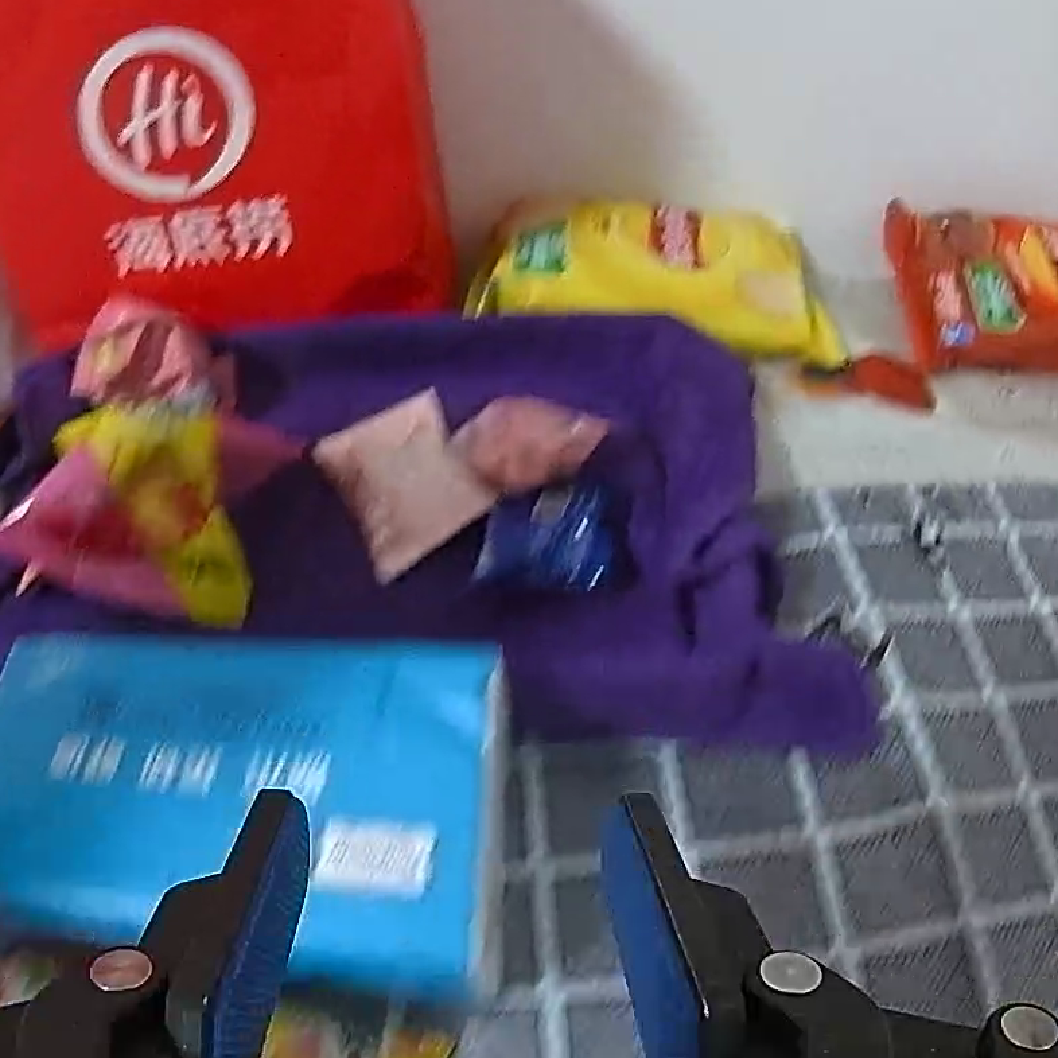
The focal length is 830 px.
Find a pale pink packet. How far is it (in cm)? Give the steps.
Position in the image: (397, 473)
Opposite edges: (352, 512), (456, 457)
Apparent size = sqrt((456 - 352)**2 + (512 - 457)**2) = 118 px
True size ~ 4.6 cm
Distance = focal length * true size / apparent size = 830 * 4.6 / 118 = 32.4 cm
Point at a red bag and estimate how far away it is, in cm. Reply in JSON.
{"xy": [181, 66], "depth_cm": 28.7}
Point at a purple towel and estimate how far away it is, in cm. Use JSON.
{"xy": [675, 473], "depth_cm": 31.1}
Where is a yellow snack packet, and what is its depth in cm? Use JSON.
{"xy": [726, 272], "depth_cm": 38.3}
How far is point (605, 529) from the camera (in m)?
0.293
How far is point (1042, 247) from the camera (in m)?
0.372
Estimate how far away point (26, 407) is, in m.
0.374
